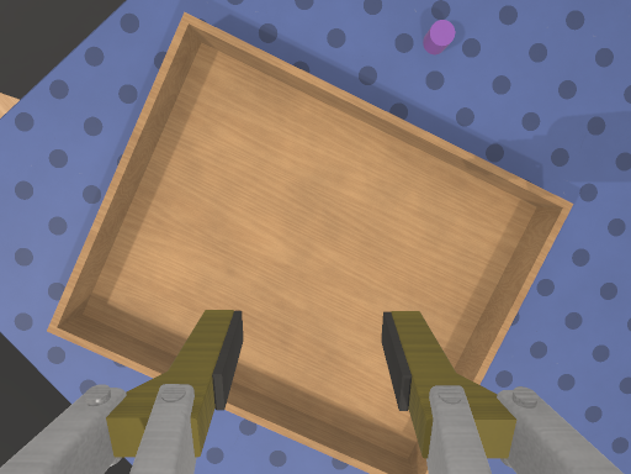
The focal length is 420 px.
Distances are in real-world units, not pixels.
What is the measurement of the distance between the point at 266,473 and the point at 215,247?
195 millimetres

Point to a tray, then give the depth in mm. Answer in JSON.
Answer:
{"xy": [301, 245], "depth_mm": 334}

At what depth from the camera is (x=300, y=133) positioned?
32.7 centimetres

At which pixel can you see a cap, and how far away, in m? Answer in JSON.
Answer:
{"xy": [439, 37], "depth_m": 0.307}

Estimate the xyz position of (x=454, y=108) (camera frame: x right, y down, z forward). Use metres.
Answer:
(0.109, -0.101, 0.330)

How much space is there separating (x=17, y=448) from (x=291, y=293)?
54.4cm

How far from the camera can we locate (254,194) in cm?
33.0

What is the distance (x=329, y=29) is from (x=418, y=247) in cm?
18.3

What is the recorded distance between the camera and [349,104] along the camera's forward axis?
0.971 feet

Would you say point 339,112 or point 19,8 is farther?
point 19,8

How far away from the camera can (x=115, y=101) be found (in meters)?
0.325

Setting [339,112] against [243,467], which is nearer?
[339,112]

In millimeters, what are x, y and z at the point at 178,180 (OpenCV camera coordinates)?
(-107, -44, 328)

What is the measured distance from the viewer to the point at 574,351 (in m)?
0.349

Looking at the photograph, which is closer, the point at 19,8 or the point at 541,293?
the point at 541,293

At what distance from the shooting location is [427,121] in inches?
13.03

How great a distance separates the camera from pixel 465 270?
0.339 metres

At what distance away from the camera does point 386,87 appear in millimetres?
328

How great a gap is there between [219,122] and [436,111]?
16.9cm
